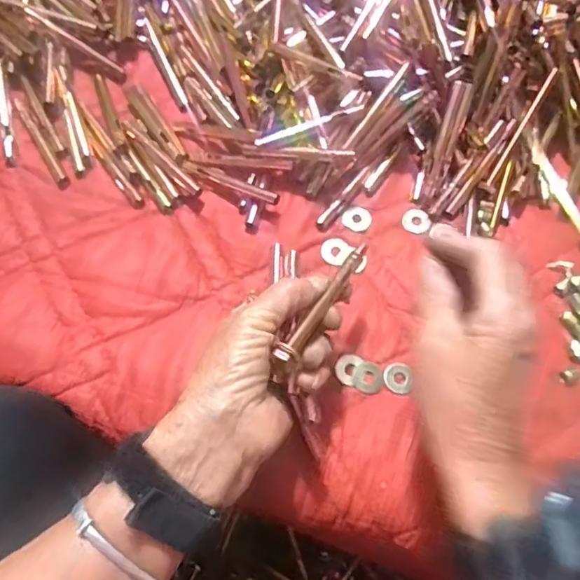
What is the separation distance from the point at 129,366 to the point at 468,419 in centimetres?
23.1

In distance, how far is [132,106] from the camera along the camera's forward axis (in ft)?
1.563

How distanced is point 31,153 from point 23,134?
0.060ft

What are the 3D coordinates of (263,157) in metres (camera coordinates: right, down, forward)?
(-0.020, -0.103, 0.430)

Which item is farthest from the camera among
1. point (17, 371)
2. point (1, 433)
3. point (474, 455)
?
point (17, 371)

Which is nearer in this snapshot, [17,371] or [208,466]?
[208,466]

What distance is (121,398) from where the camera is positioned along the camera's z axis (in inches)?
14.95

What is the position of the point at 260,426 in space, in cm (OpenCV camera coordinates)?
(-1.6, 7.4, 30.0)

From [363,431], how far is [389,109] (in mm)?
246

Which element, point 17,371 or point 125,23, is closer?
point 17,371

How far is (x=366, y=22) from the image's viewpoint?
1.444 feet

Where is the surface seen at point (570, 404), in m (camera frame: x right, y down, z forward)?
(0.195, 0.080, 0.384)

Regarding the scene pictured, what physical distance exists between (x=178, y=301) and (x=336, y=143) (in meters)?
0.175

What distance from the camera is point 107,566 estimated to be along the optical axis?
10.65 inches

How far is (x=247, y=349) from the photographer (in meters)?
0.303

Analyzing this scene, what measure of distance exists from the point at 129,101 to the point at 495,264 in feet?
1.131

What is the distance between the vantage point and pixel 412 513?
1.163 feet

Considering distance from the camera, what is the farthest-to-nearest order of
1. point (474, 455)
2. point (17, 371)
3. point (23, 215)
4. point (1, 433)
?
point (23, 215) → point (17, 371) → point (1, 433) → point (474, 455)

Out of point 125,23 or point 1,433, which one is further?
point 125,23

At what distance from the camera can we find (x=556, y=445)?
0.370m

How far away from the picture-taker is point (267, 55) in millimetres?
458

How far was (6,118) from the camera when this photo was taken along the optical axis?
45.7 cm

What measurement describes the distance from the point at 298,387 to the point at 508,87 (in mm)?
289
